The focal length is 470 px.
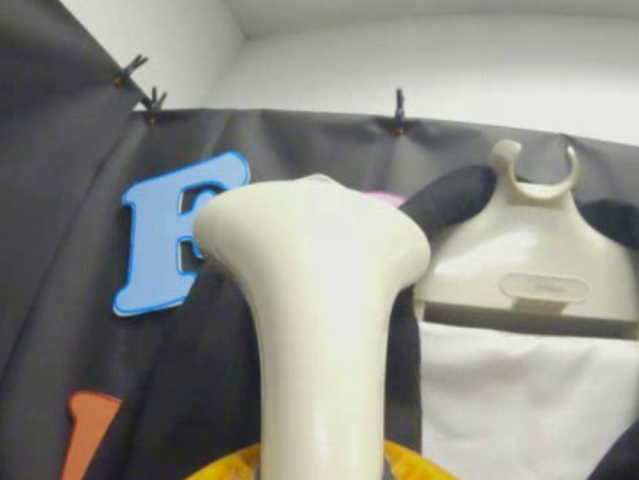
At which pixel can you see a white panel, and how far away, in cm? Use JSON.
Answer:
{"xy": [521, 423], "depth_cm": 16.4}

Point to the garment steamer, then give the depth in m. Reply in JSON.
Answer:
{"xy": [319, 378], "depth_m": 0.118}

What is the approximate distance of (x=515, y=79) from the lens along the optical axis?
1281mm

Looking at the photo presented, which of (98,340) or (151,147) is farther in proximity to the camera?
(151,147)

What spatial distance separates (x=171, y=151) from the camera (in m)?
0.969

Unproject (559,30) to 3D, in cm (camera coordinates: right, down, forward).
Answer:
(87.8, -90.1, 141.3)

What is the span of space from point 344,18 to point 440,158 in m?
1.323

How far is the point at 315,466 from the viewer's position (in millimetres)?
102

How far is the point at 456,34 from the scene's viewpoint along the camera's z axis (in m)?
1.565

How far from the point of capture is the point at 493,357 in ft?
0.599

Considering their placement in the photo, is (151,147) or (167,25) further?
(167,25)

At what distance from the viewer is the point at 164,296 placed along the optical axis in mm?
696

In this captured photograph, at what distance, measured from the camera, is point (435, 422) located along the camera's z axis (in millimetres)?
175

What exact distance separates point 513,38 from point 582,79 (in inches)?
14.98

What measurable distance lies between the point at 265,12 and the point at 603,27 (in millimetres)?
1430

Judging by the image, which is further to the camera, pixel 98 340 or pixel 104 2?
pixel 104 2

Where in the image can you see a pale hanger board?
(532,270)

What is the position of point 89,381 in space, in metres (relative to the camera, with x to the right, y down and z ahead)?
(-0.363, 0.251, 0.648)

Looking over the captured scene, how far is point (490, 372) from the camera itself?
18.0cm

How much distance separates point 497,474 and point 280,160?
846mm
